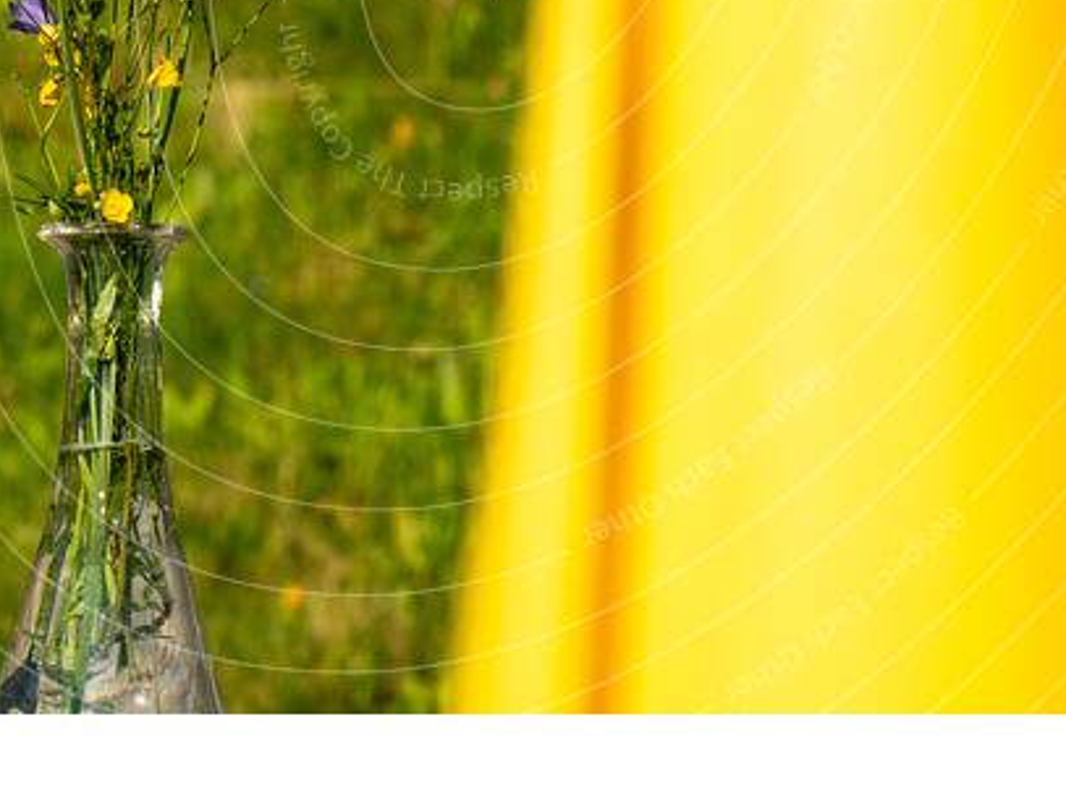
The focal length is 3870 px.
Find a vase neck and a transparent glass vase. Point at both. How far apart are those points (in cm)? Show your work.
Vase neck: at (111, 336), depth ≈ 121.9 cm
Transparent glass vase: at (111, 506), depth ≈ 121.9 cm
Offset across the image ≈ 5.4 cm
Depth offset = 121.9 - 121.9 = 0.0 cm
Distance = sqrt(offset across the image^2 + depth offset^2) = sqrt(5.4^2 + 0.0^2) = 5.4 cm
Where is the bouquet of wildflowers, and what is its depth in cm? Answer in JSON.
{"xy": [106, 142], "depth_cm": 123.7}
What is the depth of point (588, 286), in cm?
134.2
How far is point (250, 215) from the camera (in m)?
1.834
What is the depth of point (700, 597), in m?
1.295
